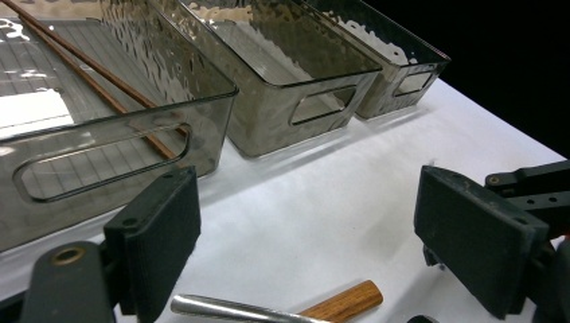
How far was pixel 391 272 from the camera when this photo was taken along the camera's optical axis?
22.0 cm

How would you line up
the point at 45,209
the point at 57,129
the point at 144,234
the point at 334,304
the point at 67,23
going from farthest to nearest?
the point at 67,23 → the point at 334,304 → the point at 45,209 → the point at 57,129 → the point at 144,234

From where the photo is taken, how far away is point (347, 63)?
0.324 m

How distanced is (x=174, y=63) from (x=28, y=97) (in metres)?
0.114

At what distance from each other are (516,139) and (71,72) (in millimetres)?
619

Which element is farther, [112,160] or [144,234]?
[112,160]

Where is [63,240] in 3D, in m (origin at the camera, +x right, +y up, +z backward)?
(-0.126, -0.045, -0.165)

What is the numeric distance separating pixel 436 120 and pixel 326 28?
0.719 ft

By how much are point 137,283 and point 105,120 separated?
9.9 centimetres

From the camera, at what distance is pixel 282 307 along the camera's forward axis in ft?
0.580

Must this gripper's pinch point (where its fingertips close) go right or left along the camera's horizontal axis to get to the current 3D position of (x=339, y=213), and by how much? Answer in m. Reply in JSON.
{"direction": "right", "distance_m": 0.036}

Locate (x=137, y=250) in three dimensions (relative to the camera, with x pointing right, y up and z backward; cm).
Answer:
(-3.1, -1.9, -6.2)

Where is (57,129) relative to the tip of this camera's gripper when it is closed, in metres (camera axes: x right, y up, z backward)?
(-0.107, 0.021, -0.011)

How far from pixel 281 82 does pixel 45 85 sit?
233mm

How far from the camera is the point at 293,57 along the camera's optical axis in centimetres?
39.3

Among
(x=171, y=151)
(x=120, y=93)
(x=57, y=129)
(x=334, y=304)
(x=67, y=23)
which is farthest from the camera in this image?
(x=67, y=23)

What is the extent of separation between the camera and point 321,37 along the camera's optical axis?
35.0 centimetres

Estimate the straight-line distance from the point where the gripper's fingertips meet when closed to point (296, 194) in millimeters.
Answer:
133

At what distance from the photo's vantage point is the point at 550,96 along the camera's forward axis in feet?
2.771

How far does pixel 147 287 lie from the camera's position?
2.56 inches

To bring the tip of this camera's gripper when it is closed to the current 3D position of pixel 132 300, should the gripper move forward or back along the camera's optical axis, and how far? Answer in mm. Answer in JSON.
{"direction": "back", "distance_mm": 48}

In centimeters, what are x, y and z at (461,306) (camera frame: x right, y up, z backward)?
(13.3, -10.9, -21.8)

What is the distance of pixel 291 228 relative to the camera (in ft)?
0.722

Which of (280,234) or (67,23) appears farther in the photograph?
(67,23)

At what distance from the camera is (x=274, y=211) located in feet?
0.739

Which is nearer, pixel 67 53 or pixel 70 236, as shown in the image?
pixel 70 236

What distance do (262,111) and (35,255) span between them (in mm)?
160
